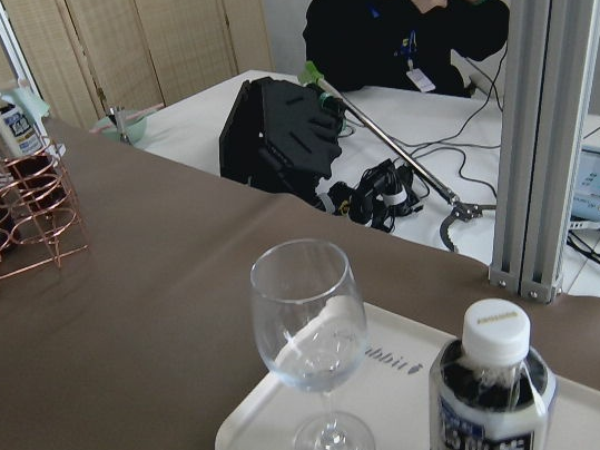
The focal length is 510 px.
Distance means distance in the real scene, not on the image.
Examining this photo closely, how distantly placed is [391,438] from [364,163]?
693 millimetres

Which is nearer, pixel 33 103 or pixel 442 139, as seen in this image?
pixel 33 103

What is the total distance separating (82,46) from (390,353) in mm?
1580

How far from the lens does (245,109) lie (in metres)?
0.973

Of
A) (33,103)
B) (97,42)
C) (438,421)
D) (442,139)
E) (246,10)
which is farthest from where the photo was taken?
(246,10)

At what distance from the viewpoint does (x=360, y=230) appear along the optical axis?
2.253 ft

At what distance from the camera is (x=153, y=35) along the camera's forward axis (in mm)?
2023

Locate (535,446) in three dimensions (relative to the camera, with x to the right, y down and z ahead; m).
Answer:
(0.094, 0.088, 0.209)

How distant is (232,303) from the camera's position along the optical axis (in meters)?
0.606

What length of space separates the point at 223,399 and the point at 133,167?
0.587 metres

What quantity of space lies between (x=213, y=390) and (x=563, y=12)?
445mm

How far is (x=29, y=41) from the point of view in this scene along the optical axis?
5.136ft

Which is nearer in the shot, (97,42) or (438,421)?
(438,421)

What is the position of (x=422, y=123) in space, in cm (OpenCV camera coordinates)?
(28.3, -23.6, 118.5)

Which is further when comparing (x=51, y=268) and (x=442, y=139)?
(x=442, y=139)

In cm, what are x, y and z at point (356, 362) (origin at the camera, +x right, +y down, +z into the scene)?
(3.7, 9.0, 34.1)

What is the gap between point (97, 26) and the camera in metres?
1.731

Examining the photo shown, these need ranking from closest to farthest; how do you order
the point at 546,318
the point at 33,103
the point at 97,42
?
the point at 546,318
the point at 33,103
the point at 97,42

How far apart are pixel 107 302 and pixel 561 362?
50.6 cm

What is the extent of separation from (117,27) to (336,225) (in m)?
1.519

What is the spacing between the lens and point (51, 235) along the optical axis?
0.790 metres

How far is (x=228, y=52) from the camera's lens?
231.5 centimetres

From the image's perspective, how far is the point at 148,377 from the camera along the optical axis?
0.531 meters
